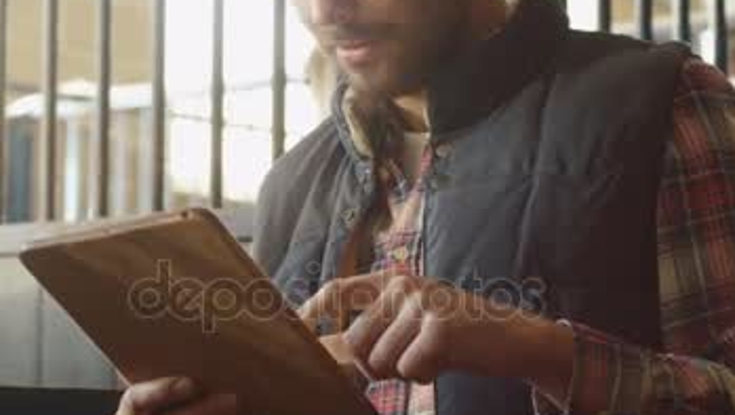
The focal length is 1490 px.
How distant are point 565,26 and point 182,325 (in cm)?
43

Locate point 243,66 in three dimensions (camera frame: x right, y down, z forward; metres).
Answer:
(-0.45, -0.51, 5.37)

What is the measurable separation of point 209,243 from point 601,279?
322 millimetres

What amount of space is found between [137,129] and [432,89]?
3.64 m

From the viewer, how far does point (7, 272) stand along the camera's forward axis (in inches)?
76.4

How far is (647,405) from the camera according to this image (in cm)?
94

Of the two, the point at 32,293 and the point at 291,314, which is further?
the point at 32,293

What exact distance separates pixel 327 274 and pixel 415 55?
187 millimetres

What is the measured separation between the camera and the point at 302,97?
4813 mm

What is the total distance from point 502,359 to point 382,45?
0.32 metres

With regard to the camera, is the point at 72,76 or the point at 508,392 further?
the point at 72,76

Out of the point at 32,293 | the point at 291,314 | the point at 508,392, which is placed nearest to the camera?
the point at 291,314

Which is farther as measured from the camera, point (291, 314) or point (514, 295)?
point (514, 295)

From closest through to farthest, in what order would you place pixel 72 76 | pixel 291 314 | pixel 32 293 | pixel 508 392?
pixel 291 314, pixel 508 392, pixel 32 293, pixel 72 76

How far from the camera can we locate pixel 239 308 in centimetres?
88

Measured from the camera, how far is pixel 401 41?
3.70 ft

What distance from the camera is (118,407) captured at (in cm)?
119

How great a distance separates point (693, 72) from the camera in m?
1.09

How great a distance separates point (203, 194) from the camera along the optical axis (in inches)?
190

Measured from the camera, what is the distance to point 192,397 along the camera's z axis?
3.34 ft

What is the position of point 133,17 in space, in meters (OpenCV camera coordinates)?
(-0.77, -0.63, 4.91)

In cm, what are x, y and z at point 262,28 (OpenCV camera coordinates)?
(-39, -66, 545)

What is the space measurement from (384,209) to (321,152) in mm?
122
